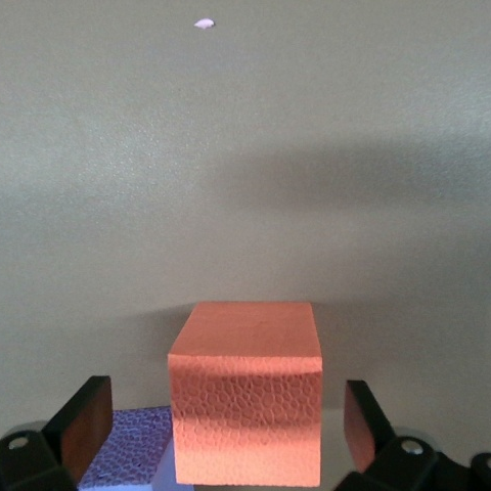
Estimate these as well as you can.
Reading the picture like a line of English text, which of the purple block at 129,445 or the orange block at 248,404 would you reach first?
the purple block
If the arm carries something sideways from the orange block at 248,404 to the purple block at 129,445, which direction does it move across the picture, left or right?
left
